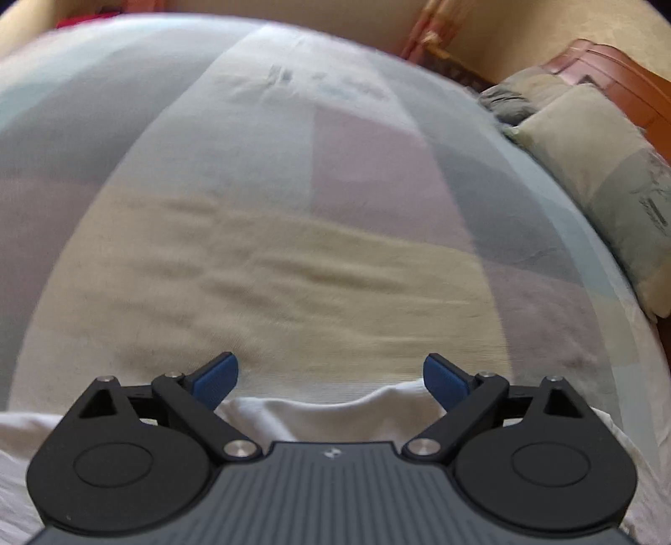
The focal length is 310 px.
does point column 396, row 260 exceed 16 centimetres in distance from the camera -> yes
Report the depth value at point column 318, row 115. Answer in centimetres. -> Approximately 34.2 centimetres.
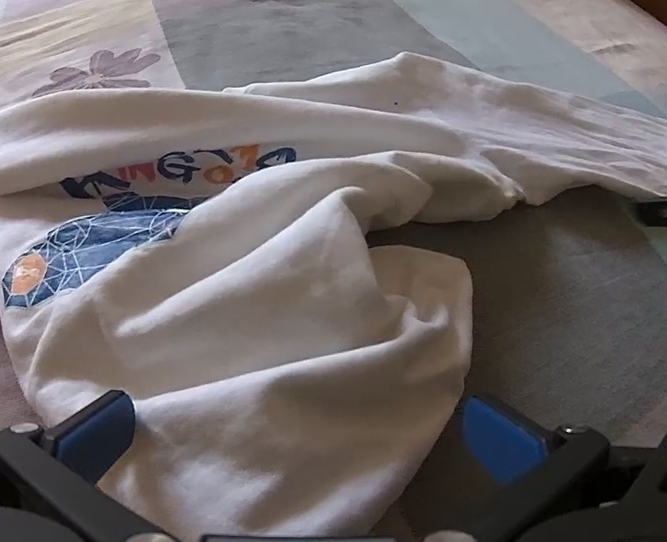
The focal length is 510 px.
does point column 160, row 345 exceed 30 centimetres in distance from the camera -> no
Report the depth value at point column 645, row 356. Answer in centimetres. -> Approximately 24.8 centimetres.
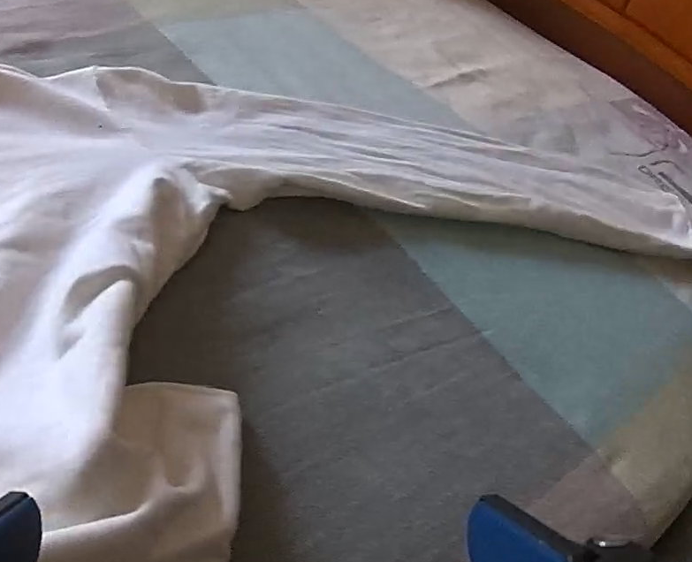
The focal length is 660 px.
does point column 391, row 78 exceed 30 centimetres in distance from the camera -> yes
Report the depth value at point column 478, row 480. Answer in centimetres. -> Approximately 30.1 centimetres.
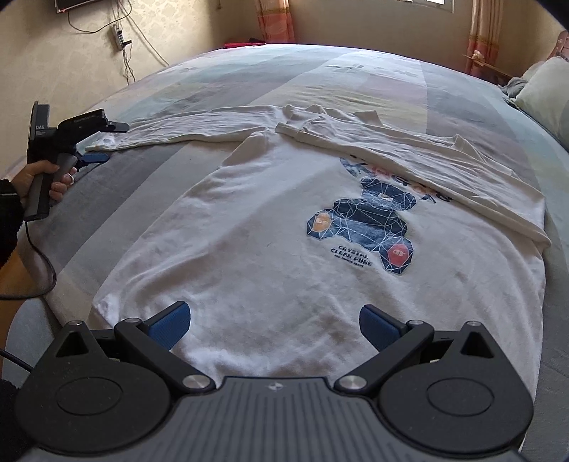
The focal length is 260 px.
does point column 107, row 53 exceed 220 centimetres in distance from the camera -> no
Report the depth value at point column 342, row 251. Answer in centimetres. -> Approximately 22.7 centimetres.
